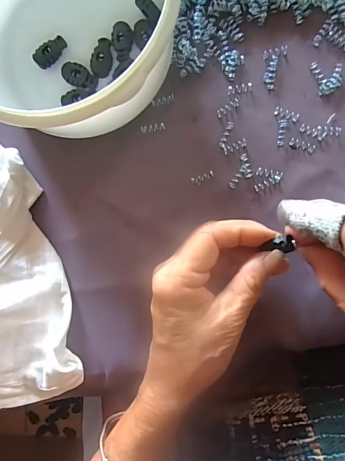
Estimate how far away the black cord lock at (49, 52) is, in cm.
28.1
